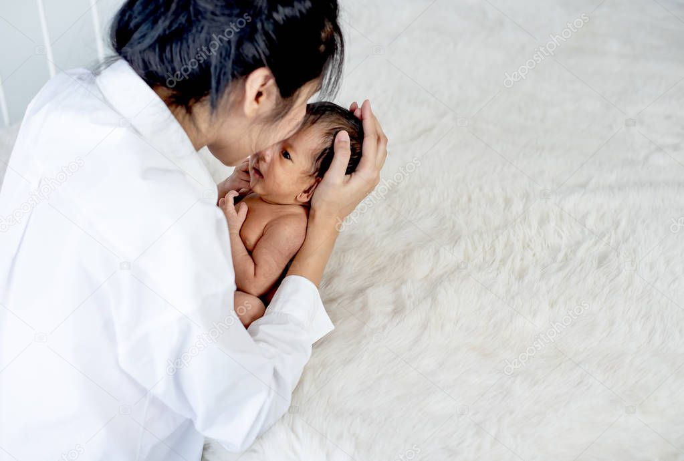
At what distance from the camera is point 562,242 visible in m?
1.13

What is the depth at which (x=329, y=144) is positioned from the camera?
1.10 meters

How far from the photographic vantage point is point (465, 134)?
1405mm

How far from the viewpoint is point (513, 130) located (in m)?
1.42

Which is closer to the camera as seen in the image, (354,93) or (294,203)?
(294,203)

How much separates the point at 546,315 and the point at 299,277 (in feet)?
1.23

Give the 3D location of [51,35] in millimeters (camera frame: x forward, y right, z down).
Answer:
(1702, -730, -492)

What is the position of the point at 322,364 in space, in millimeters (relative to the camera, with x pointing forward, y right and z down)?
(962, -28, 190)

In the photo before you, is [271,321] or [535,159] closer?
[271,321]

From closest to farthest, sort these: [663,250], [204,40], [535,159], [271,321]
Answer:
[204,40], [271,321], [663,250], [535,159]

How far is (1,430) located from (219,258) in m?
0.35

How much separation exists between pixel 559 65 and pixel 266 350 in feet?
3.65

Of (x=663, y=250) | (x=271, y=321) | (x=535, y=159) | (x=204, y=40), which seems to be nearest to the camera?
(x=204, y=40)

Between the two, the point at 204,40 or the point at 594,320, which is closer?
the point at 204,40

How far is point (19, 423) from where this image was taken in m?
0.82

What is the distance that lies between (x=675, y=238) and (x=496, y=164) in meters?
0.35

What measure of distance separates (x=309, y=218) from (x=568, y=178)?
513mm

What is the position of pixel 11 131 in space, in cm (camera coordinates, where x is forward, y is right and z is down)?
(137, -67, -20)

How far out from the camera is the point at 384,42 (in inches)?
66.6

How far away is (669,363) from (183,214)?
70cm

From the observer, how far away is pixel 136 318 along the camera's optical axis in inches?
29.9

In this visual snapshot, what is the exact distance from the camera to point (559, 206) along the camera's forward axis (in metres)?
1.20

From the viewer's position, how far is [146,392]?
2.72ft
